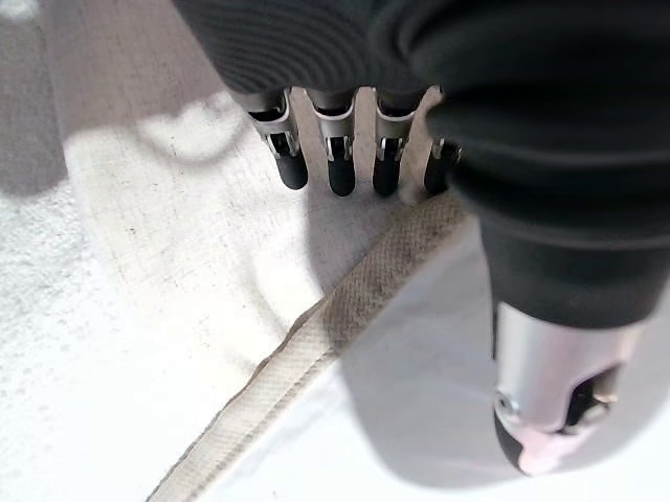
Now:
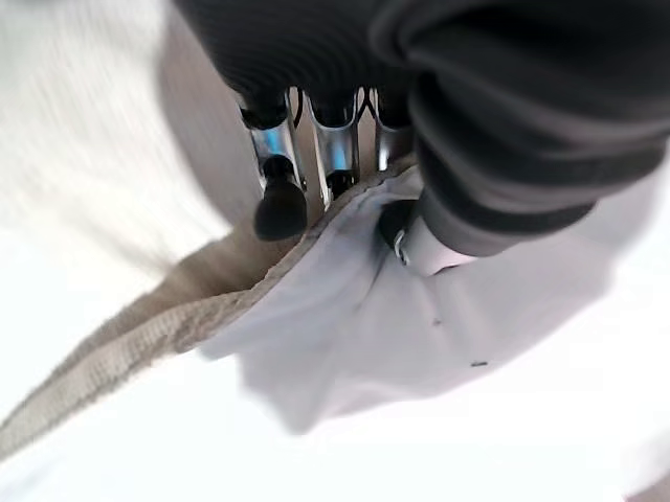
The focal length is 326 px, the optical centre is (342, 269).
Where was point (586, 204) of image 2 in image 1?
on the gripper
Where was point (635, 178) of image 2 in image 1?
on the gripper
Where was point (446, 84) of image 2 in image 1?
on the gripper
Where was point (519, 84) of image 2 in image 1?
on the gripper
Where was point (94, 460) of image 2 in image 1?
out of view
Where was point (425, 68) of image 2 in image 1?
on the gripper
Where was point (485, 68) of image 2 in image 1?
on the gripper
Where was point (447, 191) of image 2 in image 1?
on the gripper
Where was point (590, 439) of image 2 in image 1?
out of view
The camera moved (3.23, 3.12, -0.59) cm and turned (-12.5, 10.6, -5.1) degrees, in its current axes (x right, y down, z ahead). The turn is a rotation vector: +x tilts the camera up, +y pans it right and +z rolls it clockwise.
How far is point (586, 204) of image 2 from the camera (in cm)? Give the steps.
Same point in image 1: it moves with the camera, so can't triangulate
Depth ≈ 6.4 cm
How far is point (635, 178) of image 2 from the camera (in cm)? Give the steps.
Same point in image 1: it moves with the camera, so can't triangulate
Depth ≈ 5.8 cm
